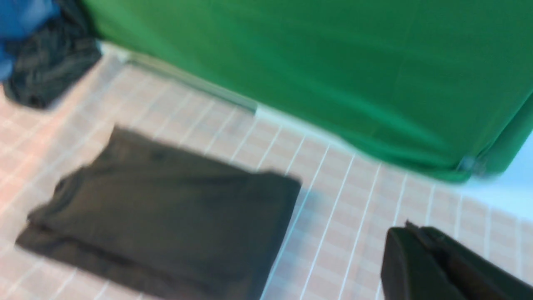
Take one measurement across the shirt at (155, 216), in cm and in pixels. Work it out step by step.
True size ≈ 37.9 cm
Opposite edges: (55, 188), (278, 252)
Apparent size = sqrt((278 - 55)^2 + (252 - 188)^2) = 232 px
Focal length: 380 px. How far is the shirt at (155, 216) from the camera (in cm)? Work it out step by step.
Distance = focal length * true size / apparent size = 380 * 37.9 / 232 = 62.1 cm
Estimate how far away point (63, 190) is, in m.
0.61
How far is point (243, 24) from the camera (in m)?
0.66
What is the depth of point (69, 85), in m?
0.79
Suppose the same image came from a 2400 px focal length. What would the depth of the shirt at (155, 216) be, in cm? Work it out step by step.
Distance = focal length * true size / apparent size = 2400 * 37.9 / 232 = 392.1 cm
